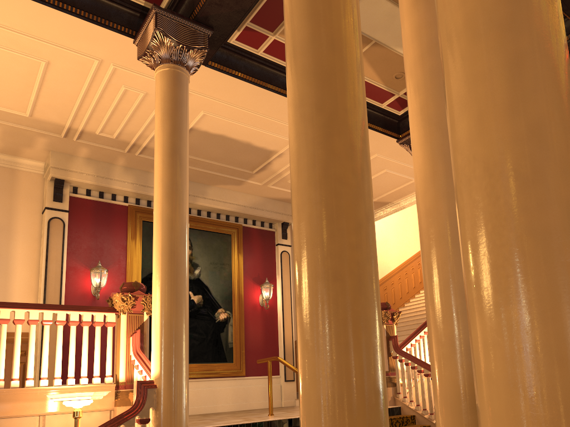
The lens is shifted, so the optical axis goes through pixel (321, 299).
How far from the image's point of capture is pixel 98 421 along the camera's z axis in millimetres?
5368

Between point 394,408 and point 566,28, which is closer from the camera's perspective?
point 566,28

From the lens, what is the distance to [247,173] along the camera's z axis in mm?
9897

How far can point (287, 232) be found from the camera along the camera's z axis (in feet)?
38.8

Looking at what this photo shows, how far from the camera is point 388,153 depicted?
9423 millimetres

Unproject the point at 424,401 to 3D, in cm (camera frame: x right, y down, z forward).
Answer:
(162, 160, 762)

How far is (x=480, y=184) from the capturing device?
4.24 feet

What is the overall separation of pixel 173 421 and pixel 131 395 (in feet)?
4.25

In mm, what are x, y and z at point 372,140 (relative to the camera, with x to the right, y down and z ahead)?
(861, -2924, 8907)

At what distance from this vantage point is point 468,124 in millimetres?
1340

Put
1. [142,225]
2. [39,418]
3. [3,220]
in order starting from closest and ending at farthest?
[39,418] → [3,220] → [142,225]

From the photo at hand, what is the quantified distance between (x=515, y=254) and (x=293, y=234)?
1033 millimetres

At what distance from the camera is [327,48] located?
201 centimetres

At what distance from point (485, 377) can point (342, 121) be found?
1218mm

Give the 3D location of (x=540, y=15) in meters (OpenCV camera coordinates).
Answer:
(0.57, -0.76, 1.30)

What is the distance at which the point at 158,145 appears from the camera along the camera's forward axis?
5.00 metres

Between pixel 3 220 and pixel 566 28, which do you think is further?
pixel 3 220

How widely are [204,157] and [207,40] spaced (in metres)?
3.91

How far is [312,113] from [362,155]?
0.87 feet

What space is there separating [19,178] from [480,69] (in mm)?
9589

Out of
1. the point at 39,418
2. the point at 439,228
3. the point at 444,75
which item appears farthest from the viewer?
the point at 39,418

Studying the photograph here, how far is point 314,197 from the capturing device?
191 cm

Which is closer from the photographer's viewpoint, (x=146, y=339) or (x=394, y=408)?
(x=146, y=339)
